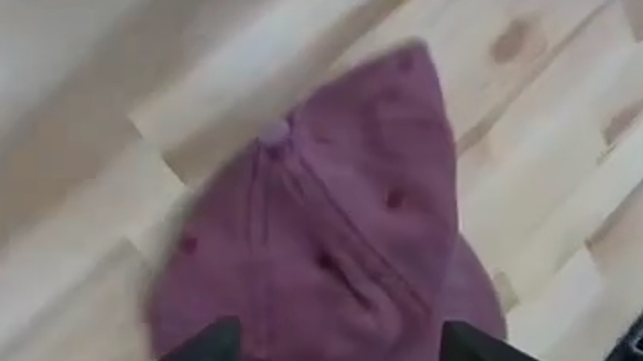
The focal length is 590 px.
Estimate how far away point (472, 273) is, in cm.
34.8
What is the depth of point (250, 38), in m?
0.310
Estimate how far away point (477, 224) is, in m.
0.395
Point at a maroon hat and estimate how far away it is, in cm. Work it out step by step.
Position in the image: (324, 253)
Endpoints: (149, 310), (457, 226)
Apparent span = sqrt((457 - 149)^2 + (310 - 226)^2) = 319 px
Real span ≈ 16.1 cm
Depth = focal length * real span / apparent span = 590 * 16.1 / 319 = 29.8 cm
